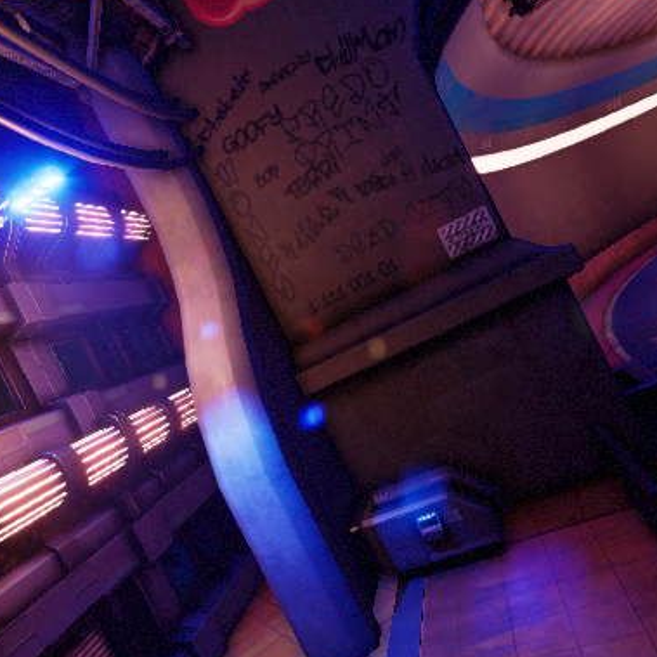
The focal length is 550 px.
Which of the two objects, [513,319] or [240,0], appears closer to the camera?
[513,319]

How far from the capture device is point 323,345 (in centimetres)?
1129

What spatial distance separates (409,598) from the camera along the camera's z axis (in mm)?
8916

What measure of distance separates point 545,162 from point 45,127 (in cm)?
3258

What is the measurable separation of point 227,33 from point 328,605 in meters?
10.6

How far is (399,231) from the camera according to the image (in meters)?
11.0

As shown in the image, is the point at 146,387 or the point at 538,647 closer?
the point at 538,647

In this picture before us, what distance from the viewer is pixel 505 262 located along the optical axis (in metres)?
10.4

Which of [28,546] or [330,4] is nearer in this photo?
[28,546]

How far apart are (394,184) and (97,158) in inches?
225

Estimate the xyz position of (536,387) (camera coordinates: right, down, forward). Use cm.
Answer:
(361, 110, 1043)

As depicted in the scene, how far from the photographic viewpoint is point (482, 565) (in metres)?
9.04

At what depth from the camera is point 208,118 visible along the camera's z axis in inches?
452

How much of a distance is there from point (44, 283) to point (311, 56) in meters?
6.79

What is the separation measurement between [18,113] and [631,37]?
3960 cm

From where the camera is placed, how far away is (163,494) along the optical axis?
34.9 feet

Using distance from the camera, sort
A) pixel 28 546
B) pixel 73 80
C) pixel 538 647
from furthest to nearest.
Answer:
pixel 73 80 → pixel 28 546 → pixel 538 647

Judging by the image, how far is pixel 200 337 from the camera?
900 centimetres

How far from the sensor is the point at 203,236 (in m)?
9.85

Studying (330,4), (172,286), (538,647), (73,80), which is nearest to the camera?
(538,647)

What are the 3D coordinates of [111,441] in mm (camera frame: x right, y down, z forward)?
(-3712, 1931, 8919)

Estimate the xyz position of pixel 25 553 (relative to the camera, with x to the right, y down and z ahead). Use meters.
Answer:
(-4.45, 3.31, 7.38)

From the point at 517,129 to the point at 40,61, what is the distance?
89.3ft
